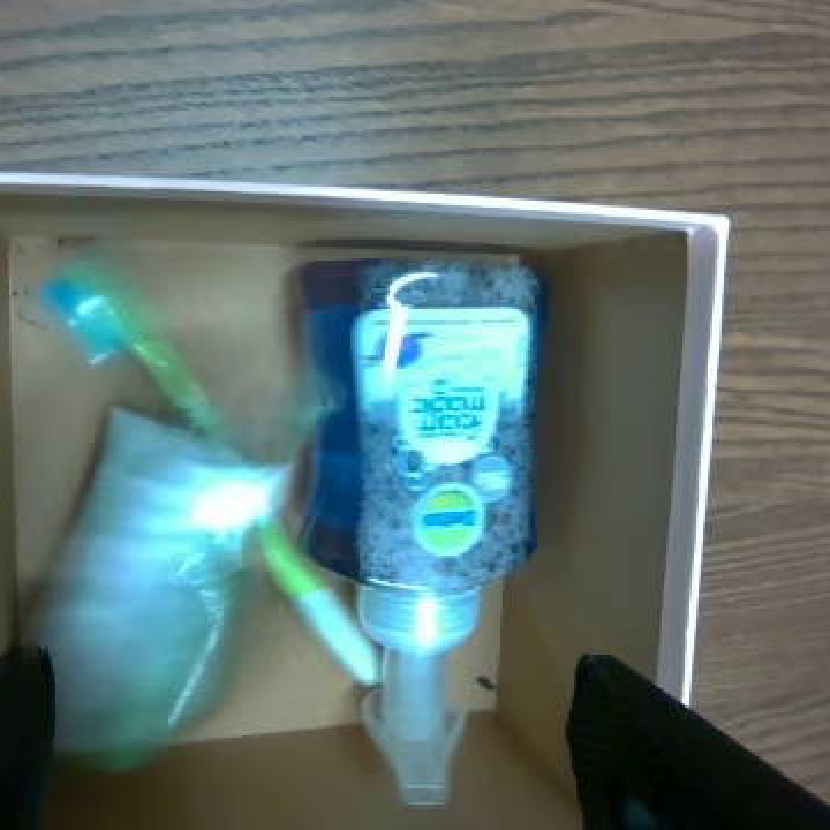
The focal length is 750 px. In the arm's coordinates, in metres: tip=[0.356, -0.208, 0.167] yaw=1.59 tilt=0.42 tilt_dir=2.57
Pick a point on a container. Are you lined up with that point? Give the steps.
Container: at (277, 764)
Where the gripper would land: (193, 460)
Error right in the image ≈ 0.027 m
Error up in the image ≈ -0.107 m
Image right, in the arm's axes = (cos(yaw), sin(yaw)) = (cos(1.59), sin(1.59)) = (-0.019, 1.000)
Image up, in the arm's axes = (-sin(yaw), cos(yaw)) = (-1.000, -0.019)
Move = error right · image right + error up · image up = 0.027 · (-0.019, 1.000) + (-0.107) · (-1.000, -0.019) = (0.106, 0.029) m
Target = tip + move = (0.356, -0.208) + (0.106, 0.029) = (0.462, -0.179) m
Length of the move = √(0.106² + 0.029²) = 0.110 m
Lined up (within 0.02 m)? 0.110 ≥ 0.02, so no
